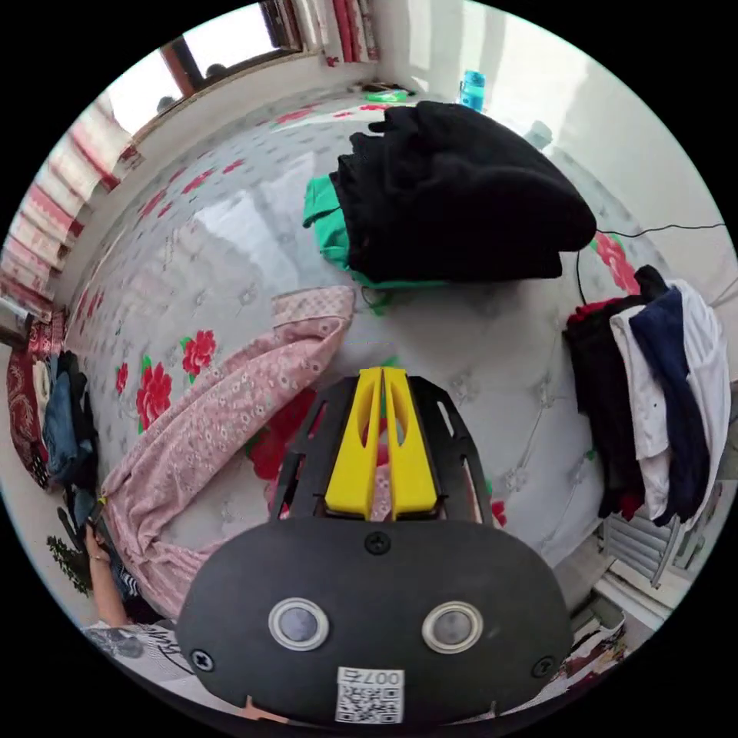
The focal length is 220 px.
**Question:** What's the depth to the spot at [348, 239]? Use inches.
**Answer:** That's 7 inches.

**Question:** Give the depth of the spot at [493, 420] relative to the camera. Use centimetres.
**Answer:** Depth: 23 centimetres.

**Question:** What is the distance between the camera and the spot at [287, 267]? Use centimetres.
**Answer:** It's roughly 29 centimetres from the lens.

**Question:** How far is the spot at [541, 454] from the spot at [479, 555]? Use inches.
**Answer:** Close to 10 inches.

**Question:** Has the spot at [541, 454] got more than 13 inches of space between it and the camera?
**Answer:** no

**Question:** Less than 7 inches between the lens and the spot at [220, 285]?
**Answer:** no

